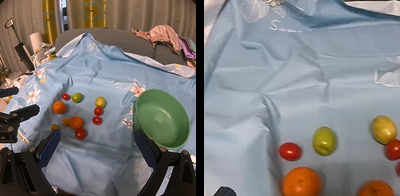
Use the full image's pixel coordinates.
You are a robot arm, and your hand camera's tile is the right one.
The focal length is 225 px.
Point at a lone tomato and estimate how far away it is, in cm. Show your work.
Pixel: (290, 151)
Edge pixels: (280, 147), (301, 156)
Size in the image = √((301 − 280)² + (156 − 147)²) = 23 px
Real size ≈ 3.2 cm
Depth = focal length × real size ÷ size in the image = 225 × 3.2 ÷ 23 = 31.3 cm
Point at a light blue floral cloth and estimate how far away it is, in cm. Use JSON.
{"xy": [318, 61], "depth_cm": 44.4}
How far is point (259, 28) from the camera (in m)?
0.508
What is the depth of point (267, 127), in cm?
30.5
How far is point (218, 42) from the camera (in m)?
0.474
